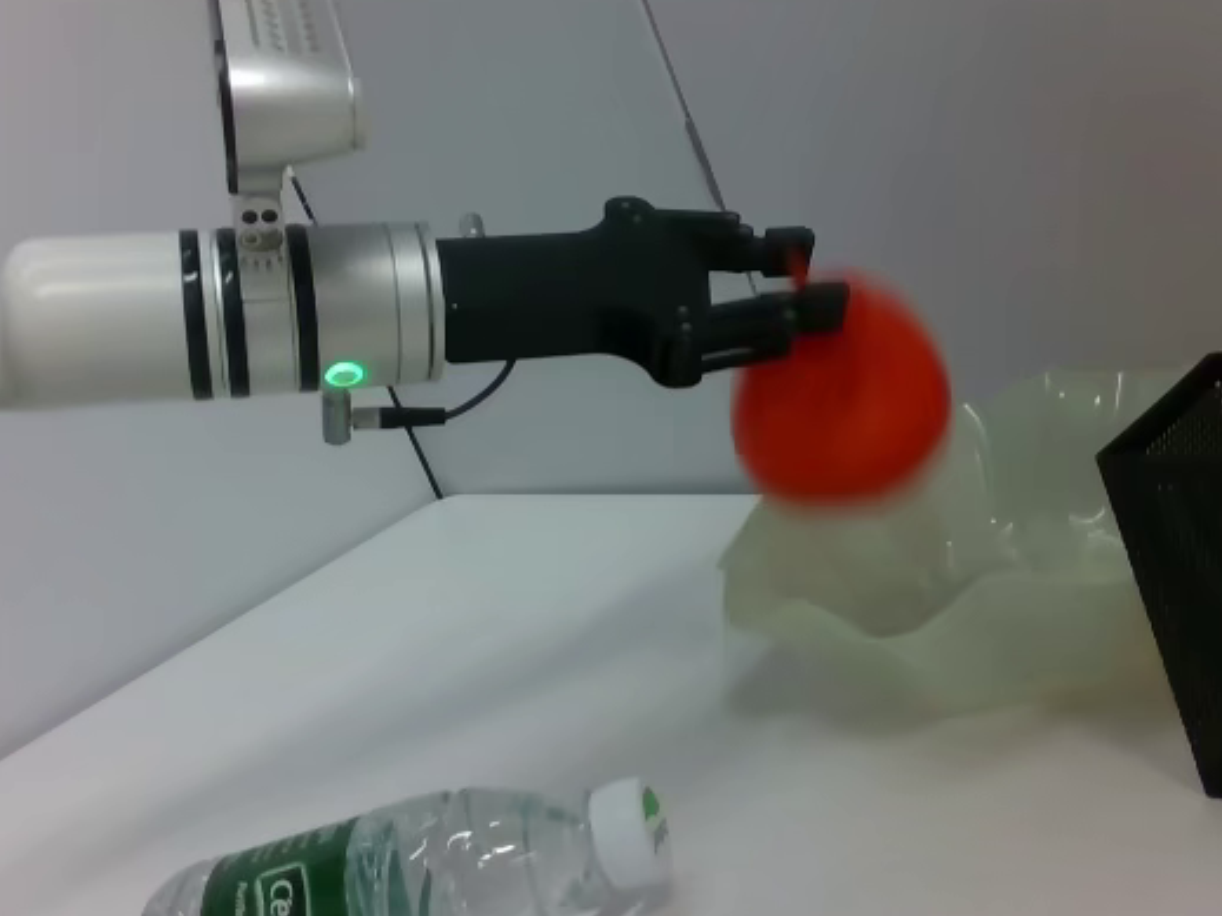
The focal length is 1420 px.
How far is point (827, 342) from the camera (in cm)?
47.1
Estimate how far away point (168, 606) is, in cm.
97.3
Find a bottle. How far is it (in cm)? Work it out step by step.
Pixel: (462, 886)
Edges: (146, 904), (667, 874)
Apparent span = sqrt((667 - 146)^2 + (904 - 874)^2) = 522 px
Actual span ≈ 17.8 cm
Depth = focal length * actual span / apparent span = 1420 * 17.8 / 522 = 48.4 cm
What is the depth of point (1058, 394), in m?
0.62
